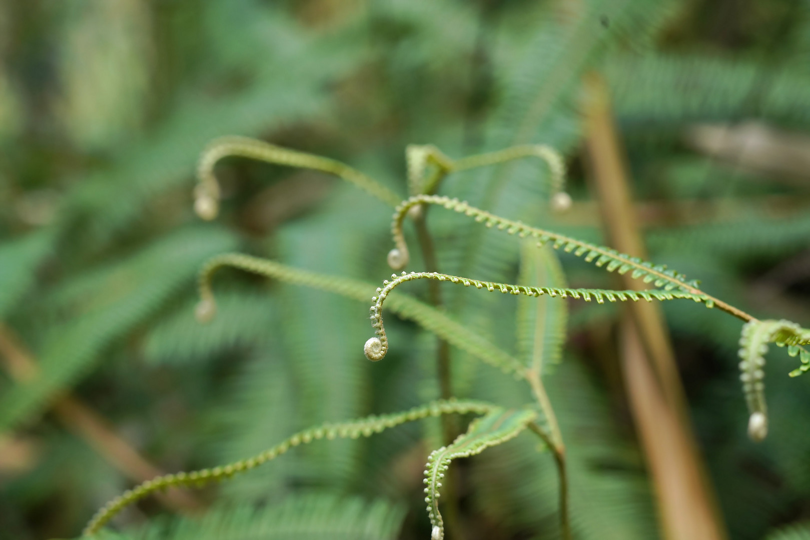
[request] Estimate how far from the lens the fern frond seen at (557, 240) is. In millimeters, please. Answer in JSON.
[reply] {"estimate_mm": 203}
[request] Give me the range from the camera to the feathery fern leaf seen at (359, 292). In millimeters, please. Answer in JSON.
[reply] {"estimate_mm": 254}
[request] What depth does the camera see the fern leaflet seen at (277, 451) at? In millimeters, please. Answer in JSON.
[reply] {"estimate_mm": 221}
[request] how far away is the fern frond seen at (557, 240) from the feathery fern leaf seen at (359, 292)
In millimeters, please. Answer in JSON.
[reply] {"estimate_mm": 74}
